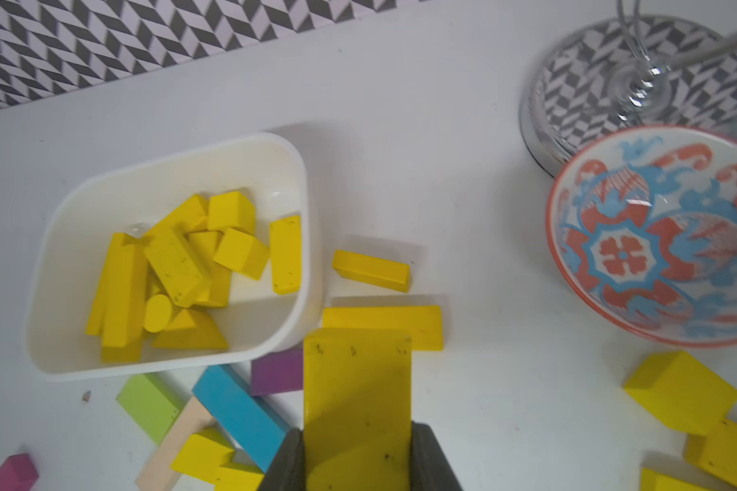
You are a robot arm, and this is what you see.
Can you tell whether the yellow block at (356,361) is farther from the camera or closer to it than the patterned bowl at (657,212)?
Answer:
Closer
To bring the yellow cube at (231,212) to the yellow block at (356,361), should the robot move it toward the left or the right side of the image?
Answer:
Right
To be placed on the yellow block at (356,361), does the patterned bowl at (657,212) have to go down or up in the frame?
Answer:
Down
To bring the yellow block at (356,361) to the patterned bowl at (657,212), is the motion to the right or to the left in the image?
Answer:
Right
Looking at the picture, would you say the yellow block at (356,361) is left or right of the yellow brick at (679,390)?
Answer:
Left
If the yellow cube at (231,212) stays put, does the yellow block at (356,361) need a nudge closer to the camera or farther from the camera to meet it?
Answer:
Farther
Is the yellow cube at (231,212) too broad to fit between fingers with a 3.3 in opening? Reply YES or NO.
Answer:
NO
